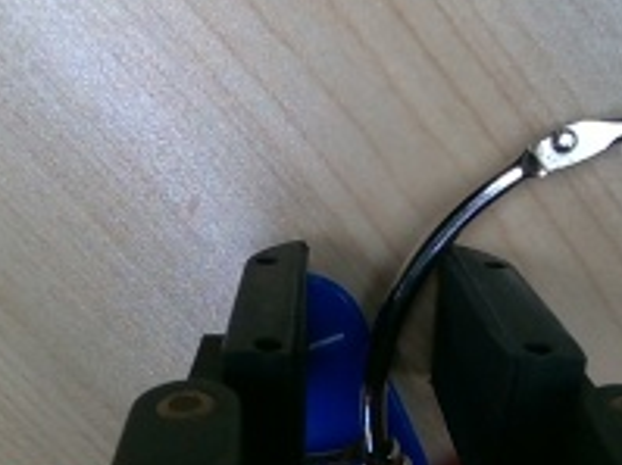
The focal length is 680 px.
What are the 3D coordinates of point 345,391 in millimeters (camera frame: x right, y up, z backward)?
(5, -24, -102)

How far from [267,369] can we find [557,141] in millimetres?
57

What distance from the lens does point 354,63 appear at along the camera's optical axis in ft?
0.333

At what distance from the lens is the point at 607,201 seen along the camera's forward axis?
10.1 cm

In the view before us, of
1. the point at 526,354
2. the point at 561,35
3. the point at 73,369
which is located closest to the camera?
the point at 526,354

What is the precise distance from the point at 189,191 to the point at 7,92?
0.106 feet

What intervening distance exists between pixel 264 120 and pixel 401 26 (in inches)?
0.96

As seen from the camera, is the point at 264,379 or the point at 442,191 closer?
the point at 264,379

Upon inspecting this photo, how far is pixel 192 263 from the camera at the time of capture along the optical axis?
11.1 centimetres

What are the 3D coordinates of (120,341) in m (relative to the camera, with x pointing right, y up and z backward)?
(-0.033, -0.019, -0.116)

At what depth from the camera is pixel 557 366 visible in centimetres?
6.8

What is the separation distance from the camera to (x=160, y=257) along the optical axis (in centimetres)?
11.2

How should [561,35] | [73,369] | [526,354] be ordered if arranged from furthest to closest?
[73,369] > [561,35] > [526,354]

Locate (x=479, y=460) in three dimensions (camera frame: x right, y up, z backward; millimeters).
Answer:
(19, -26, -76)

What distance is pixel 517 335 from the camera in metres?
0.072

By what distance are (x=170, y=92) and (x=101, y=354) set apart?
46 millimetres

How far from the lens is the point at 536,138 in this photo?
0.101 meters

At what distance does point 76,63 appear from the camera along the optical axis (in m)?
0.106

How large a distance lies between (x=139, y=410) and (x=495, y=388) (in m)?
0.037

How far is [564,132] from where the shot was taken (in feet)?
0.323

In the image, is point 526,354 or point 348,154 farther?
point 348,154

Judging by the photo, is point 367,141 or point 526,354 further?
point 367,141
